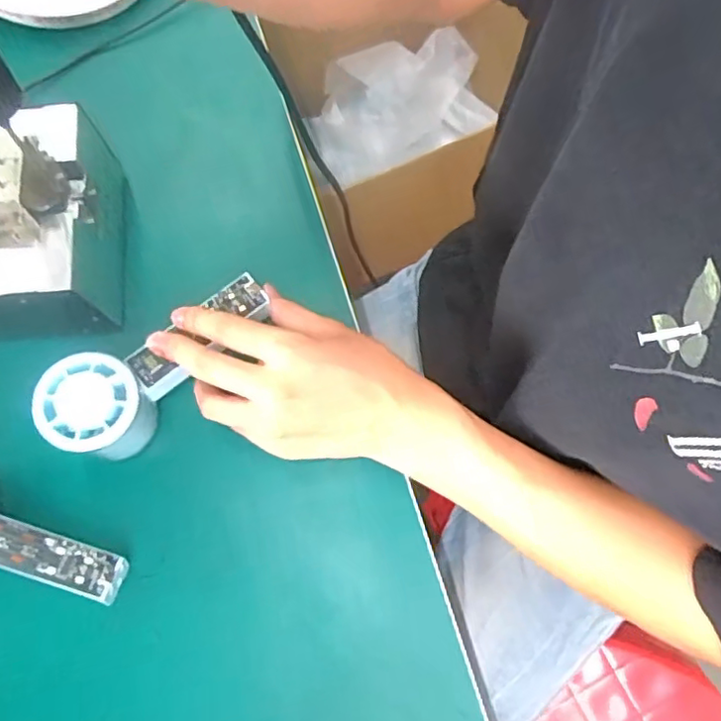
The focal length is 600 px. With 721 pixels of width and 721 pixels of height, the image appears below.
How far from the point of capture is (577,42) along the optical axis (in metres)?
0.295

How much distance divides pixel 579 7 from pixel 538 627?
428 millimetres

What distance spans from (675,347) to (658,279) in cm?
2.9

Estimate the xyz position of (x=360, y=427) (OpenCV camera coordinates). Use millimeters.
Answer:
(0, 39, 354)

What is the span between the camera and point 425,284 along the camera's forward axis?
55.3cm

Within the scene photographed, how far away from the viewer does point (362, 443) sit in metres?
0.362

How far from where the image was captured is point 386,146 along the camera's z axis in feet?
3.791

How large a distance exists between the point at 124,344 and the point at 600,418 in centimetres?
33.3

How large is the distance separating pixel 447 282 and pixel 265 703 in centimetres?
35.9

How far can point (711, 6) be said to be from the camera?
0.673ft

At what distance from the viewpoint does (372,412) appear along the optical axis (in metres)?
0.348

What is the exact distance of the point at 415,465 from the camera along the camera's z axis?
0.363 m

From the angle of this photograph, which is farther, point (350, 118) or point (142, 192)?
point (350, 118)

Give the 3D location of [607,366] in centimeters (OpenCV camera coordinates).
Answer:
(11.7, 0.3, 28.5)

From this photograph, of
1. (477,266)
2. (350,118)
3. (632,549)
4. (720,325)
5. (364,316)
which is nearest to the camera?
(720,325)

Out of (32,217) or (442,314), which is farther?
(442,314)

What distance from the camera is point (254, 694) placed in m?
0.379

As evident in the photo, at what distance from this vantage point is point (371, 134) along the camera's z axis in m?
1.152

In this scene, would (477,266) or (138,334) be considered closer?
(138,334)

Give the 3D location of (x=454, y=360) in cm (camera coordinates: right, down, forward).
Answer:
(8.3, 0.0, 53.4)

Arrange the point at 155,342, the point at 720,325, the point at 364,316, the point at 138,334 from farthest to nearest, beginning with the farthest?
the point at 364,316 → the point at 138,334 → the point at 155,342 → the point at 720,325

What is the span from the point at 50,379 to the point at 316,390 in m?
0.156
